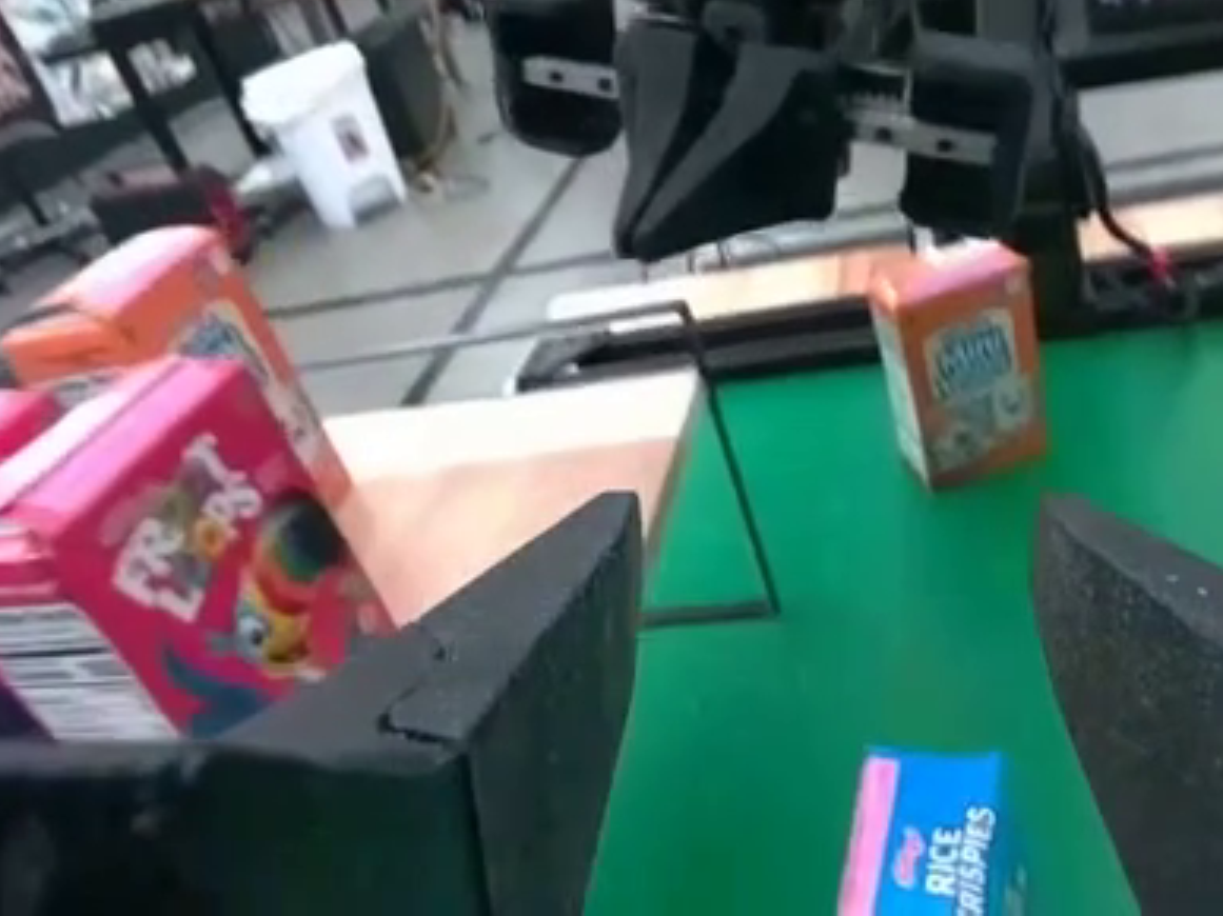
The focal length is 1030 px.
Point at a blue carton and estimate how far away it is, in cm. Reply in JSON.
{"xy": [937, 863], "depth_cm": 25.2}
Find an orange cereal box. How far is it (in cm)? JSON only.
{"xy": [156, 301], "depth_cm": 34.2}
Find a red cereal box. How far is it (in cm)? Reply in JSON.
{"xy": [137, 563], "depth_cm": 22.8}
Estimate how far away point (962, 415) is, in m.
0.54
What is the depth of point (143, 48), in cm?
426.2
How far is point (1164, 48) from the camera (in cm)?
96.4
